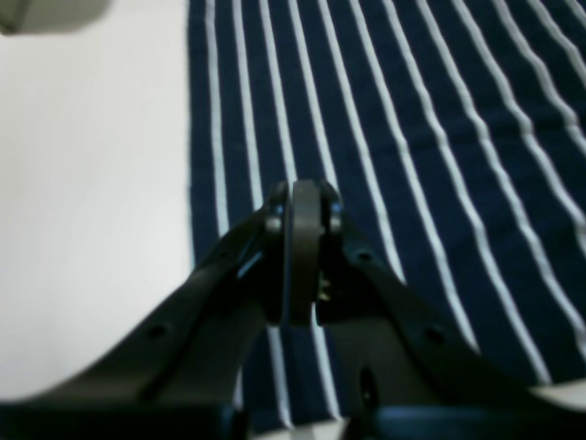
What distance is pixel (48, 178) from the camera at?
278 mm.

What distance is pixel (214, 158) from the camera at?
256 mm.

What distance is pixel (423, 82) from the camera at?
249 mm.

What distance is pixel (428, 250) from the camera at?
198 mm.

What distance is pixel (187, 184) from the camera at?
252 mm.

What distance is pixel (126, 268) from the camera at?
231 mm.

